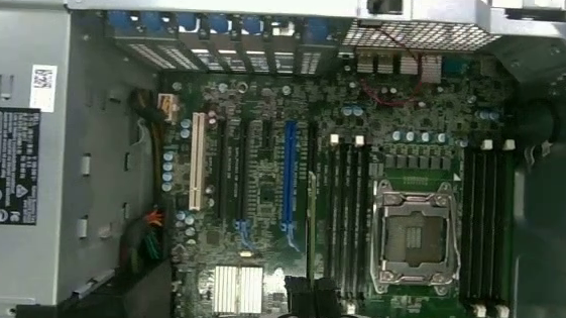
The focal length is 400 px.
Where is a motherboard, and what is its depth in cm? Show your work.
Position in the image: (363, 174)
Edges: (163, 199), (511, 205)
Size in the image = √((511 − 163)² + (205 − 199)²) = 348 px
Physical size ≈ 31.7 cm
Depth = focal length × physical size / size in the image = 400 × 31.7 / 348 = 36.4 cm
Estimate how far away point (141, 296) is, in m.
0.276
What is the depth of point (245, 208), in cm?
36.0
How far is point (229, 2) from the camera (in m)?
0.215
